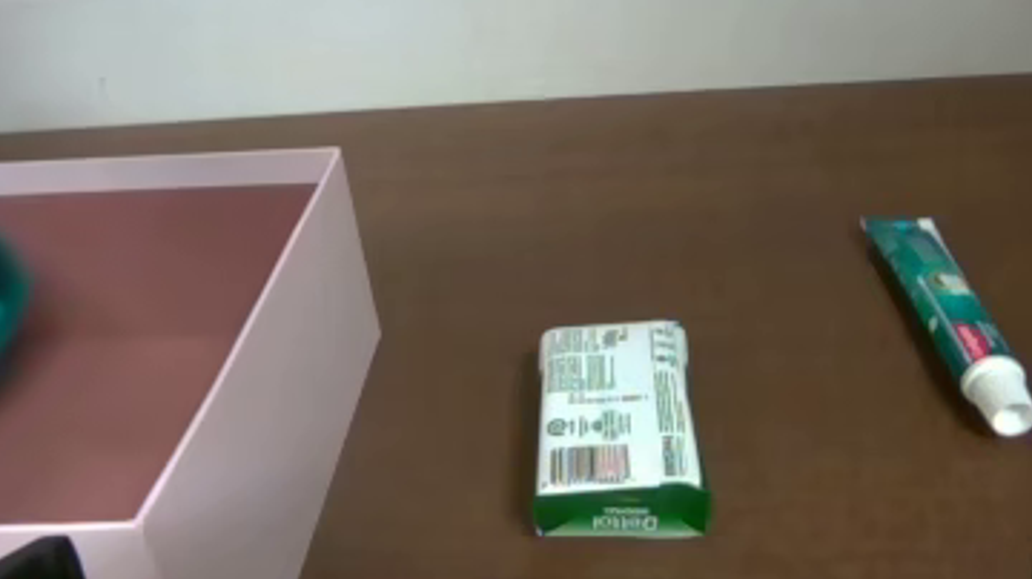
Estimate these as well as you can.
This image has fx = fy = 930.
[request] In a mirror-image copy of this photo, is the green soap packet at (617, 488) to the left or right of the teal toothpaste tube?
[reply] right
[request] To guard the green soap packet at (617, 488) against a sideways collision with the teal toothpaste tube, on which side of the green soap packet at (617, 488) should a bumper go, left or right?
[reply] right
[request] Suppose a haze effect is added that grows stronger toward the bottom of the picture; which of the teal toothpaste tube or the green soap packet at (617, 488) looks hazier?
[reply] the green soap packet
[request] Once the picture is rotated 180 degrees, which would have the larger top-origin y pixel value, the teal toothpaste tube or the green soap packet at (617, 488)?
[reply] the teal toothpaste tube
